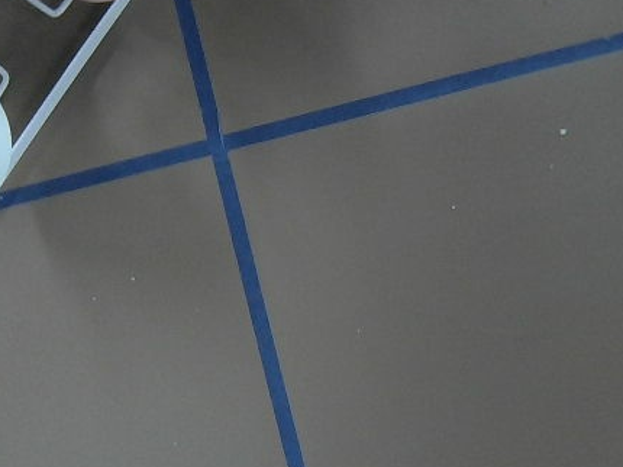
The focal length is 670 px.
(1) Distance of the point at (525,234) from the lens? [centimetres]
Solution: 40.8 centimetres
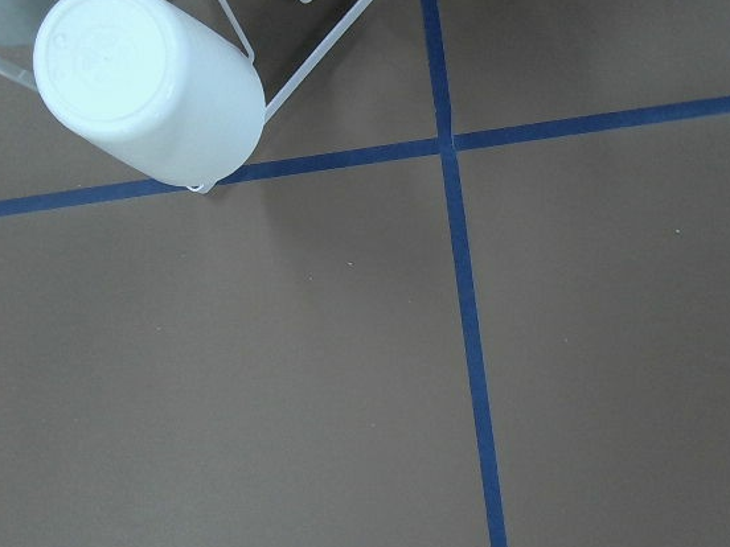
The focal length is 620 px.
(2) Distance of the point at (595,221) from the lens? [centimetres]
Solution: 36.6 centimetres
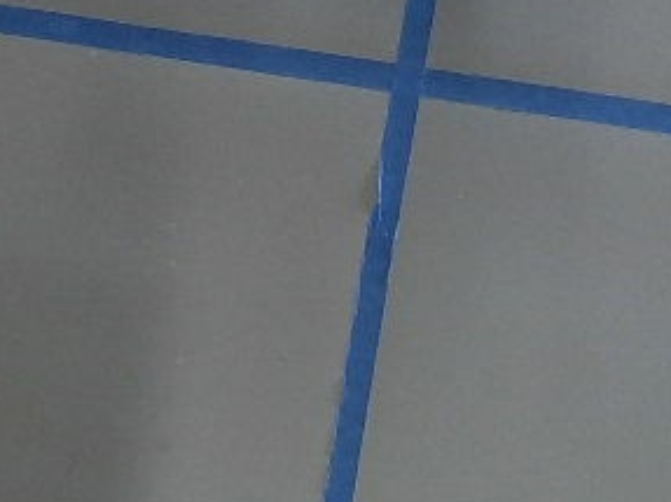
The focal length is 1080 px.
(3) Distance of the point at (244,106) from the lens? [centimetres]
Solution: 37.5 centimetres
